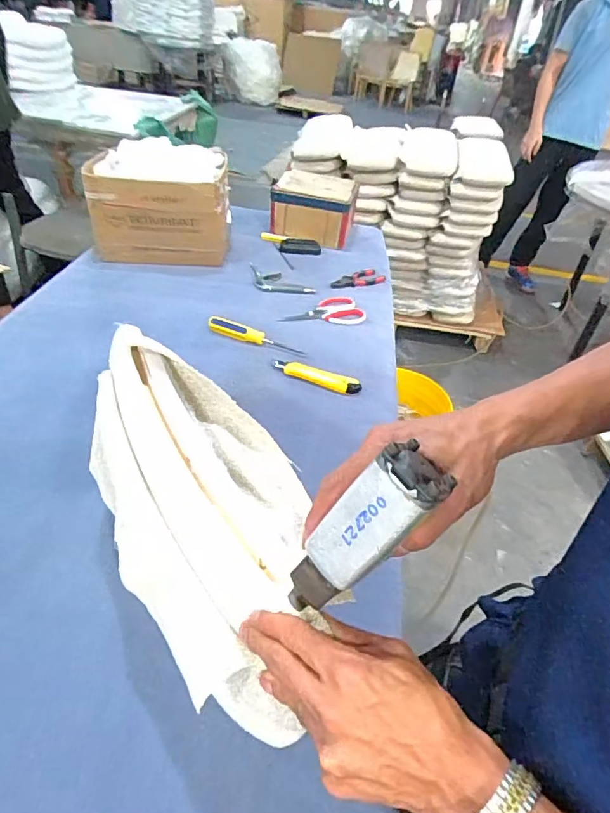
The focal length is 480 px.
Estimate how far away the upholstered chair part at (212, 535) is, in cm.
44.1
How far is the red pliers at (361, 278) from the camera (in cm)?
119.3
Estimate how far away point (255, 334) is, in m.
0.922
